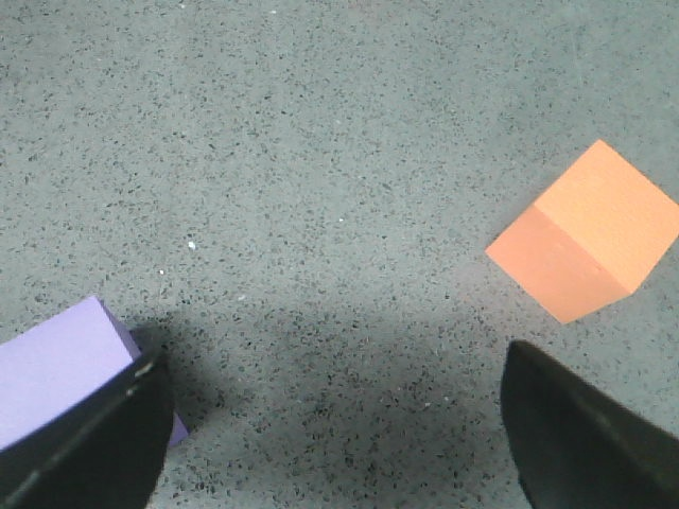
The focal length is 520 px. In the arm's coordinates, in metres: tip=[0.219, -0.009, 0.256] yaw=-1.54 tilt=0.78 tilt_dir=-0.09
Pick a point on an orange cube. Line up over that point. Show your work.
Orange cube: at (589, 234)
Spot straight below the gripper: (314, 433)
Gap right in the picture ~ 0.128 m
Gap up in the picture ~ 0.083 m
Picture right, in the arm's axes = (cos(yaw), sin(yaw)) = (cos(-1.54), sin(-1.54)) = (0.031, -1.000)
Picture up, in the arm's axes = (-sin(yaw), cos(yaw)) = (1.000, 0.031)
Move = gap right * picture right + gap up * picture up = 0.128 * (0.031, -1.000) + 0.083 * (1.000, 0.031) = (0.087, -0.125) m
Target = tip + move = (0.219, -0.009) + (0.087, -0.125) = (0.306, -0.134) m
Length of the move = sqrt(0.087**2 + (-0.125)**2) = 0.152 m
Lined up to begin with (within 0.02 m)? 0.152 >= 0.02, so no
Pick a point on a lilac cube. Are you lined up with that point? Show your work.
Lilac cube: at (58, 366)
Spot straight below the gripper: (314, 433)
Gap right in the picture ~ -0.096 m
Gap up in the picture ~ 0.020 m
Picture right, in the arm's axes = (cos(yaw), sin(yaw)) = (cos(-1.54), sin(-1.54)) = (0.031, -1.000)
Picture up, in the arm's axes = (-sin(yaw), cos(yaw)) = (1.000, 0.031)
Move = gap right * picture right + gap up * picture up = -0.096 * (0.031, -1.000) + 0.020 * (1.000, 0.031) = (0.017, 0.097) m
Target = tip + move = (0.219, -0.009) + (0.017, 0.097) = (0.236, 0.088) m
Length of the move = sqrt(0.017**2 + 0.097**2) = 0.098 m
Lined up (within 0.02 m)? 0.098 >= 0.02, so no
